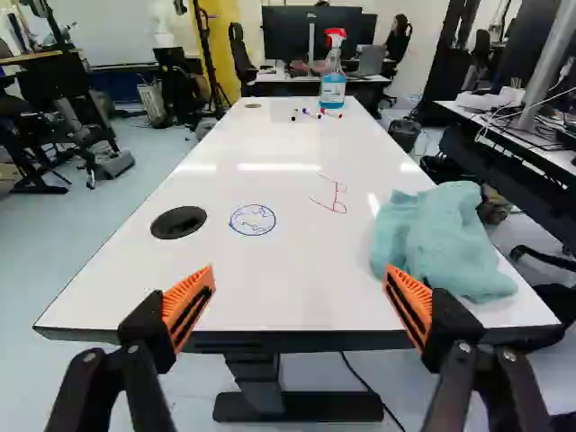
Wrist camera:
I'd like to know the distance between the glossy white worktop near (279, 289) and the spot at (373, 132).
Approximately 0.655 meters.
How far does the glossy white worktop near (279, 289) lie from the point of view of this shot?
0.270 meters or so.
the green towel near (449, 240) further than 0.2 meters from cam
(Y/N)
Y
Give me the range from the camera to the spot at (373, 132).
It's 0.718 meters away.
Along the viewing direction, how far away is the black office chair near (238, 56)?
Roughly 2.401 meters.
